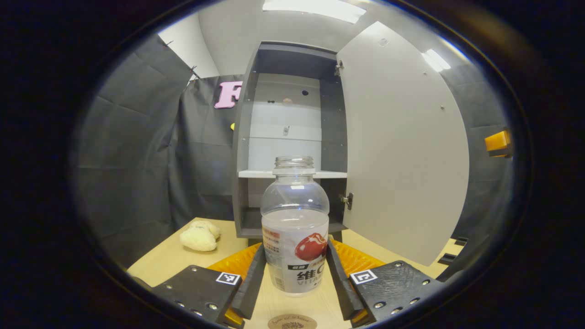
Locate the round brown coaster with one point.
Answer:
(292, 322)

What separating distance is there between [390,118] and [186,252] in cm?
82.2

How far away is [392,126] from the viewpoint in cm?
27.7

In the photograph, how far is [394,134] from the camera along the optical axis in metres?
0.27

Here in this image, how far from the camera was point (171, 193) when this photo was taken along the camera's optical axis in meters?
0.82

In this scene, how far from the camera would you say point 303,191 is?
116 mm

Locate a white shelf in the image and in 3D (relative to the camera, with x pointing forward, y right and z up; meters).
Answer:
(256, 174), at (0.402, -0.101, -0.026)

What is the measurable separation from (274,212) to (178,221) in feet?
3.99

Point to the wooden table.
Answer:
[169,260]

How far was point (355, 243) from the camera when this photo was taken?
501 millimetres

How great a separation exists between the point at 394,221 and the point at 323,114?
65.0 centimetres

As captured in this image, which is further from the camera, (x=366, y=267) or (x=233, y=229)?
(x=233, y=229)

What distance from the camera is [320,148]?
2.483 feet

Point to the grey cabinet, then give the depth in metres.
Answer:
(292, 137), 0.727 metres

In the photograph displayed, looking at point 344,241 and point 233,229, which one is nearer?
point 344,241

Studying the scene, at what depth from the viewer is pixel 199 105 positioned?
98.6 centimetres

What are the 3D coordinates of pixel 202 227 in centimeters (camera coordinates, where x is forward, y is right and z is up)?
(45.1, -35.5, -27.4)

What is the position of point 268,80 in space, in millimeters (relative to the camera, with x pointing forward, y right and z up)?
(703, -133, 562)

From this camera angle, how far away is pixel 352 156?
0.45 metres

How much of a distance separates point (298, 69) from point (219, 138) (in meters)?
0.79

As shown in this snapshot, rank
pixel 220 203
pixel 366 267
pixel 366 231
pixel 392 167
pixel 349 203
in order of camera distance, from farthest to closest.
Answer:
pixel 220 203 → pixel 349 203 → pixel 366 231 → pixel 392 167 → pixel 366 267
